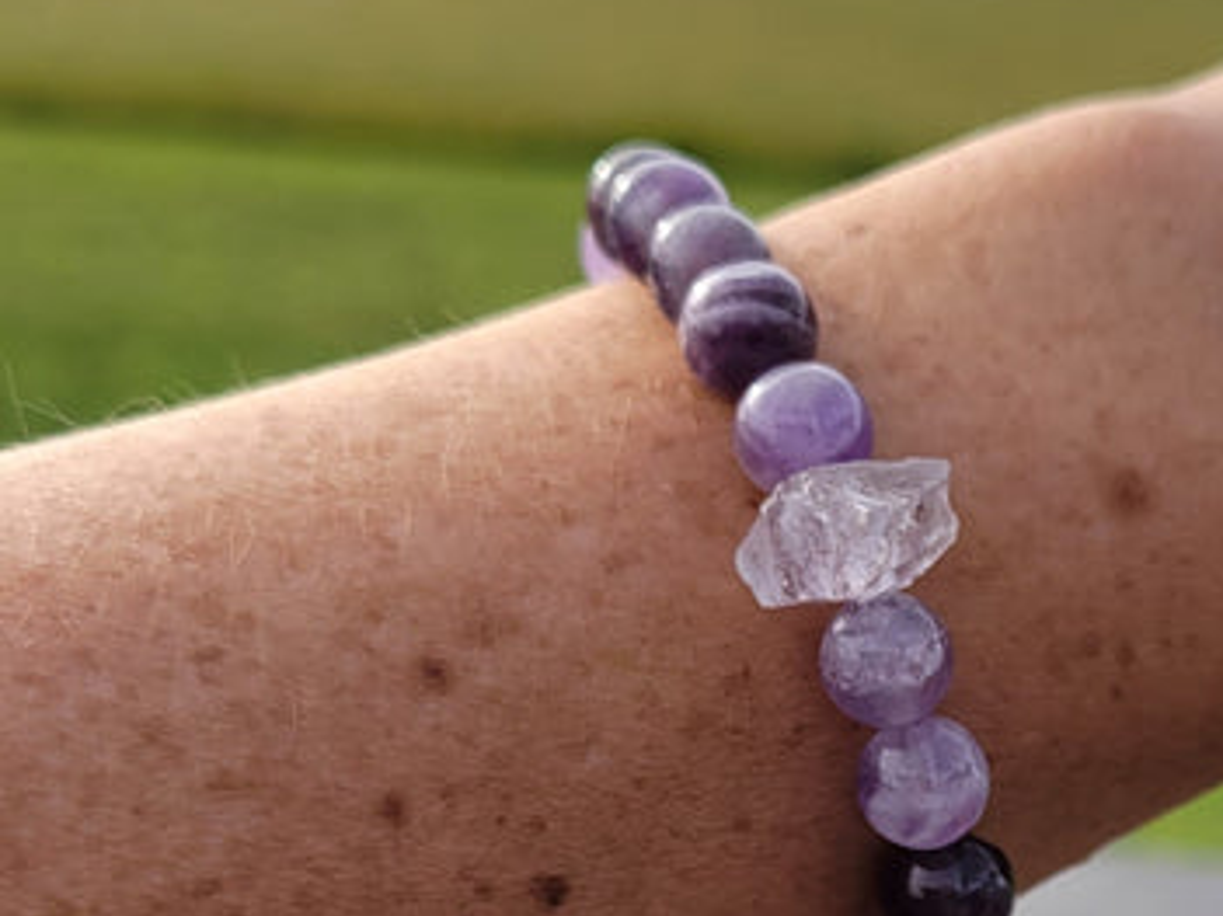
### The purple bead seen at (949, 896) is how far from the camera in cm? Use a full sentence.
The camera is separated from the purple bead seen at (949, 896) by 19.3cm.

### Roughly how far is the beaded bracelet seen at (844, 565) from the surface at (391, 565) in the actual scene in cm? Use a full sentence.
Measured point to point, the beaded bracelet seen at (844, 565) and the surface at (391, 565) are 2.6cm apart.

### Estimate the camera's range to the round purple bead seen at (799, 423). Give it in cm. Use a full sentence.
Seen from the camera, the round purple bead seen at (799, 423) lies at a depth of 19.1cm.

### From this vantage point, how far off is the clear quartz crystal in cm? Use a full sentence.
The clear quartz crystal appears at a camera distance of 18.6cm.

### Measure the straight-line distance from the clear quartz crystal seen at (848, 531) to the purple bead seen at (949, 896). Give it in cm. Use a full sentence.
The Euclidean distance from the clear quartz crystal seen at (848, 531) to the purple bead seen at (949, 896) measures 2.4cm.

